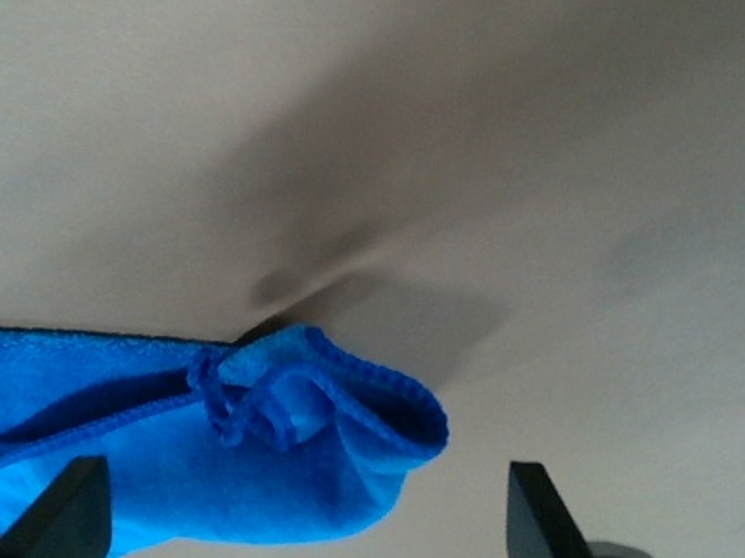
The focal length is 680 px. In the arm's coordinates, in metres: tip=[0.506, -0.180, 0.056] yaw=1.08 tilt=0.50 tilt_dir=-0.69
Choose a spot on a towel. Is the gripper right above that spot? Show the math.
Towel: at (275, 439)
Where the gripper would land: (328, 394)
Offset right in the image ≈ -0.017 m
Offset up in the image ≈ -0.024 m
Image right, in the arm's axes = (cos(yaw), sin(yaw)) = (cos(1.08), sin(1.08)) = (0.471, 0.882)
Image up, in the arm's axes = (-sin(yaw), cos(yaw)) = (-0.882, 0.471)
Move = offset right × image right + offset up × image up = -0.017 × (0.471, 0.882) + (-0.024) × (-0.882, 0.471) = (0.013, -0.026) m
New position = tip + move = (0.506, -0.180) + (0.013, -0.026) = (0.519, -0.206) m
Length of the move = √(0.013² + (-0.026)²) = 0.029 m
Lined up (within 0.02 m)? 0.029 ≥ 0.02, so no
